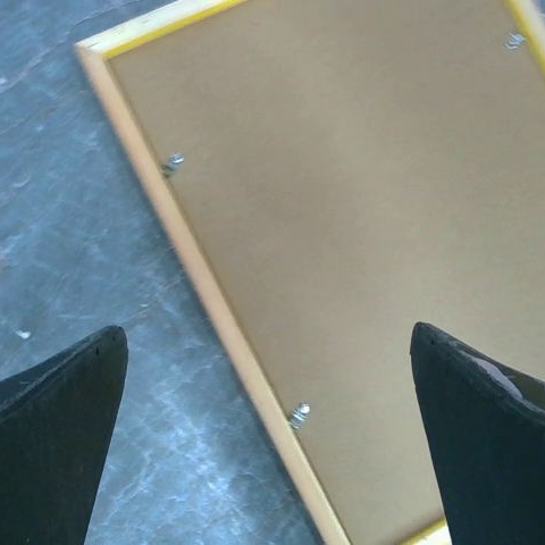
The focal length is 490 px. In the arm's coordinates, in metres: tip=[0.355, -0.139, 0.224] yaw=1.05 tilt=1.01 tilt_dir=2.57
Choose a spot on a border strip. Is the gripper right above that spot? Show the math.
Border strip: pixel (130, 36)
Where the gripper would land: (247, 335)
Error right in the image ≈ -0.085 m
Error up in the image ≈ 0.214 m
Image right, in the arm's axes = (cos(yaw), sin(yaw)) = (cos(1.05), sin(1.05)) = (0.498, 0.867)
Image up, in the arm's axes = (-sin(yaw), cos(yaw)) = (-0.867, 0.498)
Move = error right × image right + error up × image up = -0.085 × (0.498, 0.867) + 0.214 × (-0.867, 0.498) = (-0.228, 0.033) m
Target = tip + move = (0.355, -0.139) + (-0.228, 0.033) = (0.127, -0.106) m
Length of the move = √((-0.228)² + 0.033²) = 0.230 m
Lined up (within 0.02 m)? 0.230 ≥ 0.02, so no
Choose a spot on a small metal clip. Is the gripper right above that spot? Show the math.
Small metal clip: pixel (296, 419)
Where the gripper would land: (247, 335)
Error right in the image ≈ 0.034 m
Error up in the image ≈ -0.059 m
Image right, in the arm's axes = (cos(yaw), sin(yaw)) = (cos(1.05), sin(1.05)) = (0.498, 0.867)
Image up, in the arm's axes = (-sin(yaw), cos(yaw)) = (-0.867, 0.498)
Move = error right × image right + error up × image up = 0.034 × (0.498, 0.867) + (-0.059) × (-0.867, 0.498) = (0.068, 0.000) m
Target = tip + move = (0.355, -0.139) + (0.068, 0.000) = (0.423, -0.139) m
Length of the move = √(0.068² + 0.000²) = 0.068 m
Lined up (within 0.02 m)? 0.068 ≥ 0.02, so no
